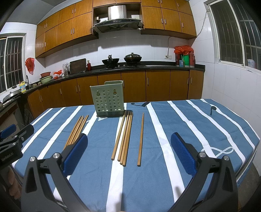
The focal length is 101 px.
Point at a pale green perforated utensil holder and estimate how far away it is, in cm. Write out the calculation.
Pixel: (108, 99)
Opposite edges: (92, 99), (123, 98)
Size in the image = √((123 - 92)² + (99 - 98)²) = 31 px
Actual size ≈ 13.5 cm
Distance from the camera = focal length · actual size / size in the image = 101 · 13.5 / 31 = 44.0 cm
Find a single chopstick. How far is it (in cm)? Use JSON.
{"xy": [141, 137], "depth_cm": 30.8}
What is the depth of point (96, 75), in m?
1.508
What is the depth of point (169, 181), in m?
0.163
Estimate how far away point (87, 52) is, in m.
1.836
